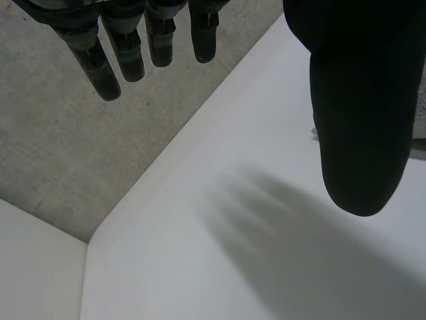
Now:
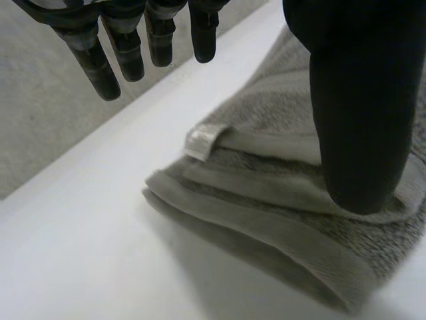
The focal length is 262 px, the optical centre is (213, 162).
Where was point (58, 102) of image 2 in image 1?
[167, 85]
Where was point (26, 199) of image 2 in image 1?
[161, 175]
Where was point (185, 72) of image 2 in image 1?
[277, 31]
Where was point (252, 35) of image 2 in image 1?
out of view
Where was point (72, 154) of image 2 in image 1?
[187, 131]
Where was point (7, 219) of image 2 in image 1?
[152, 193]
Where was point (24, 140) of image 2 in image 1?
[145, 125]
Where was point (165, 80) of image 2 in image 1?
[257, 45]
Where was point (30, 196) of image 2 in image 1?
[164, 172]
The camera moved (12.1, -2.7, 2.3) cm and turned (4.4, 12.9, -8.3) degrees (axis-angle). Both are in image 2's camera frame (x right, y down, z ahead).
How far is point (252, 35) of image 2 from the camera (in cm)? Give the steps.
In image 1: out of view, so can't triangulate
Depth ≈ 66.6 cm
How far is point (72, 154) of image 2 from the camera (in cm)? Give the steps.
In image 1: (187, 131)
Lens distortion: small
With the camera's turn undone = (187, 131) rotated by (-4.4, -12.9, 8.3) degrees = (129, 142)
Disparity in x = 129 - 72 = 57 px
Pixels from centre = 129 - 213 = -84 px
Depth = (focal length × move right - pixels from centre × move ahead) / disparity = (262 × 12.1 - (-84) × 2.3) / 57 = (3170.2 - (-193.2)) / 57 = 3363.4 / 57 = 59.0 cm
